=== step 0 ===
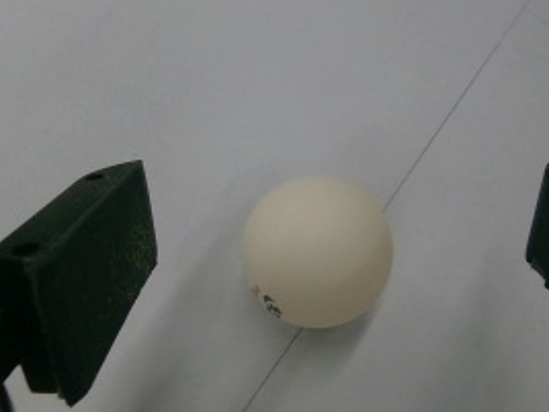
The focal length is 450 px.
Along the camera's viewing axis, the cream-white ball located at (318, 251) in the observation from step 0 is 10.1 cm out.
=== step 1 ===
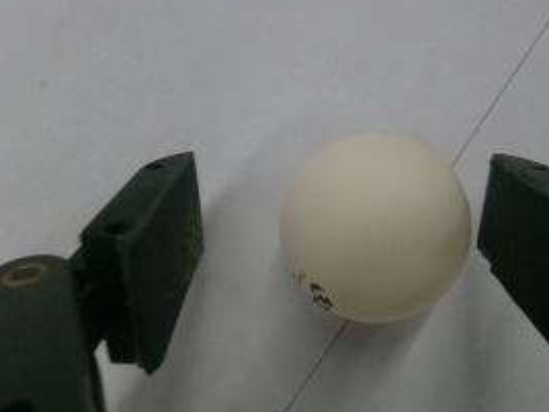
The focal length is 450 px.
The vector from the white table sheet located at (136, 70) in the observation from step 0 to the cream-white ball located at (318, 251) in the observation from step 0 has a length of 9.7 cm.
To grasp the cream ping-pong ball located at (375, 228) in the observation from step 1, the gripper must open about 3.7 cm.
